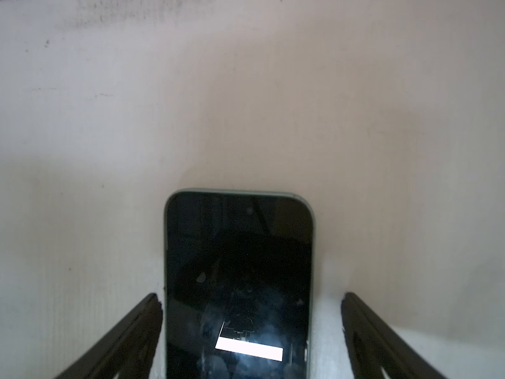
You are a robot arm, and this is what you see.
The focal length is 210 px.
the phone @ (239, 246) forward offset from the jaw tips along the gripper's pointing direction (m) = 0.015
the phone sideways correction (m; count right as positive) = -0.005
